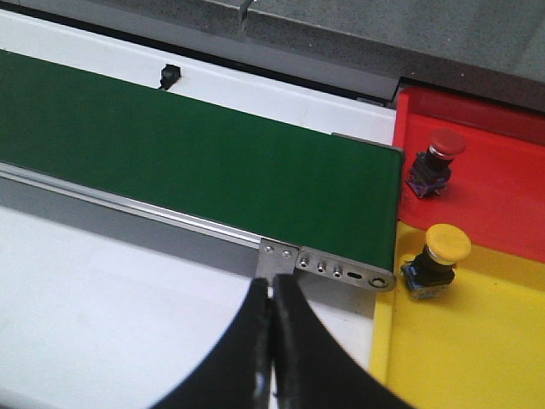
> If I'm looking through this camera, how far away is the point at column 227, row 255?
Close to 416 mm.
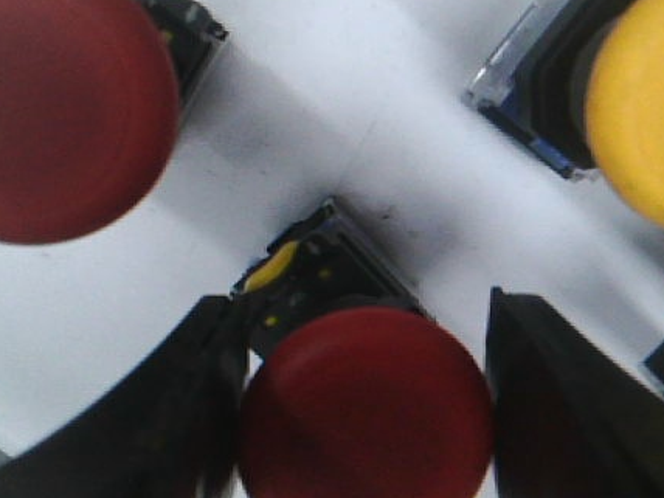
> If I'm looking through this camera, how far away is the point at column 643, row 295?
Close to 190 mm.
